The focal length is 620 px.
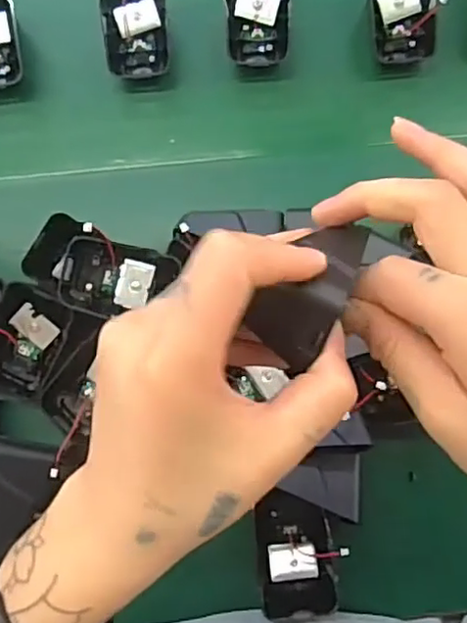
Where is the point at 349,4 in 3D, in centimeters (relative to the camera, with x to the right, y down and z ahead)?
(8.4, -22.3, 44.5)

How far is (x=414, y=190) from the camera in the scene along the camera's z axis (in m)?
0.235

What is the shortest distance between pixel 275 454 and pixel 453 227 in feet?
0.338

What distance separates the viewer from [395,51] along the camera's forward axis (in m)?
0.427

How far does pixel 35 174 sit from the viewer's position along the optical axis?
42.2 cm

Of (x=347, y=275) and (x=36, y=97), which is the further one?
(x=36, y=97)

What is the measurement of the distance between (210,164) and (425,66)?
6.57 inches

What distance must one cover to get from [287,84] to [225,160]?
72mm

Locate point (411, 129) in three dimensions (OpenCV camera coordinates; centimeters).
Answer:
(7.3, -7.5, 25.4)

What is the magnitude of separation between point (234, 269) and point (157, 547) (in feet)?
0.345

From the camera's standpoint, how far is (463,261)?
0.726ft

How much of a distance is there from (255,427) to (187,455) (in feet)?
0.081

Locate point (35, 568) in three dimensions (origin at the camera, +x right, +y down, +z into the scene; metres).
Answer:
(-0.076, 0.099, 0.246)

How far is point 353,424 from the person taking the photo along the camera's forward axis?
361mm

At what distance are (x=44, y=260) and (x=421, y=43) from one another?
0.948 feet

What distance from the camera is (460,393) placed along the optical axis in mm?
219

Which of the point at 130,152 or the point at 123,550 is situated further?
the point at 130,152

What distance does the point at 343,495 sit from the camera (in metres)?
0.358

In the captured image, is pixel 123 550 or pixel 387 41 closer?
pixel 123 550

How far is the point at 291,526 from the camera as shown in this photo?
0.381 m

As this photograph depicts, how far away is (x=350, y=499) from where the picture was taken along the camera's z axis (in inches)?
14.13
